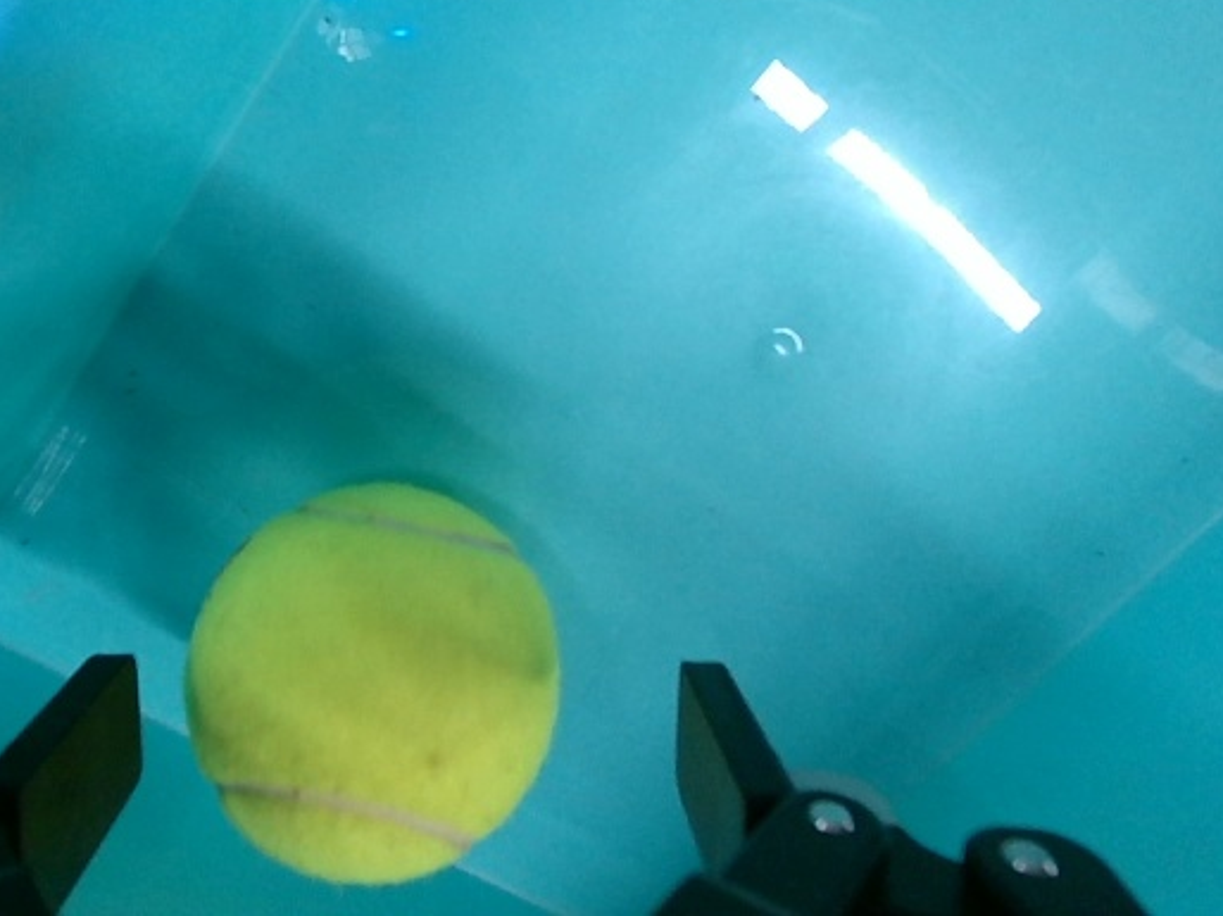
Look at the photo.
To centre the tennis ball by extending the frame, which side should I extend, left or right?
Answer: Left.
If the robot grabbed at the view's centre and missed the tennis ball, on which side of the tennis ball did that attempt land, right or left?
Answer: Right.
